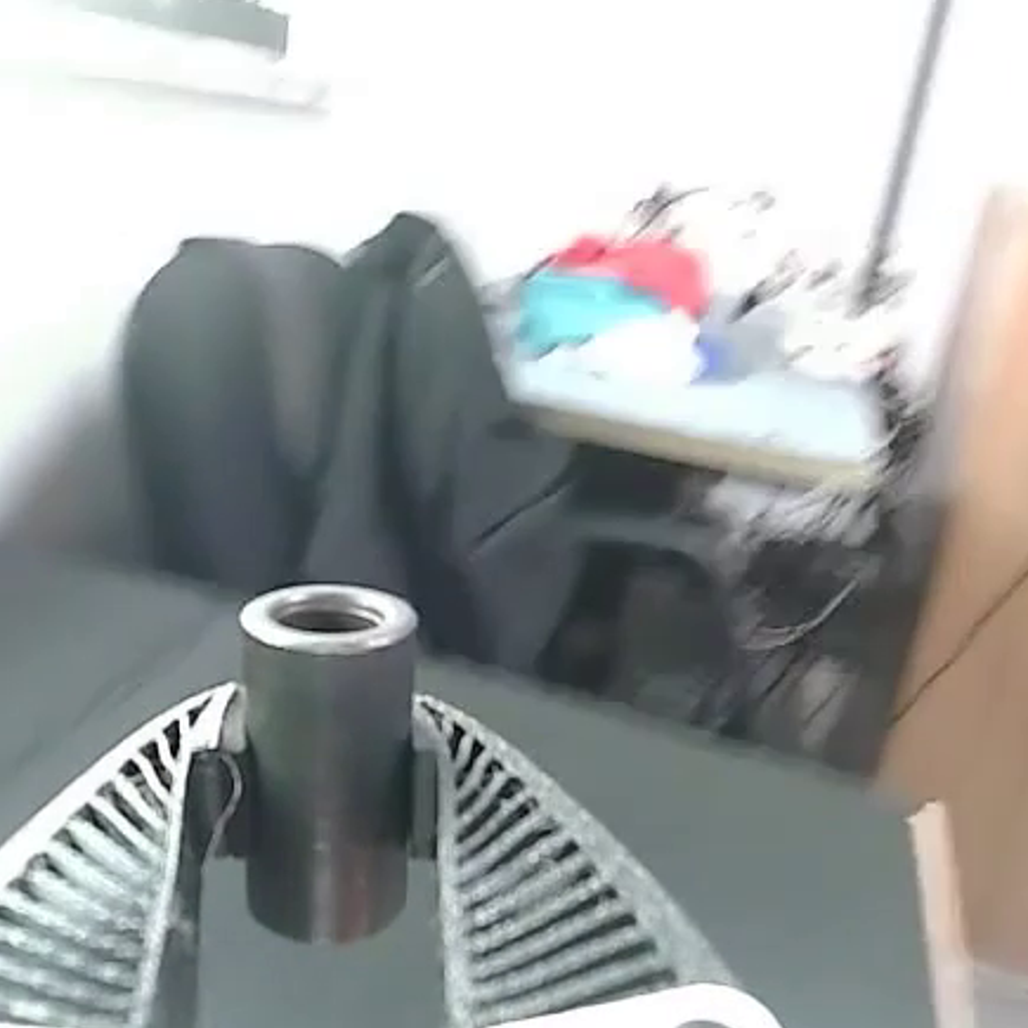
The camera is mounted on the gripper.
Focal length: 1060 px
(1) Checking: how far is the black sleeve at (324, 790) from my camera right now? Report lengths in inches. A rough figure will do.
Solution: around 5 inches
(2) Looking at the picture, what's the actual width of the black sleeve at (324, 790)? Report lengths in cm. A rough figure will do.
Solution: around 2 centimeters
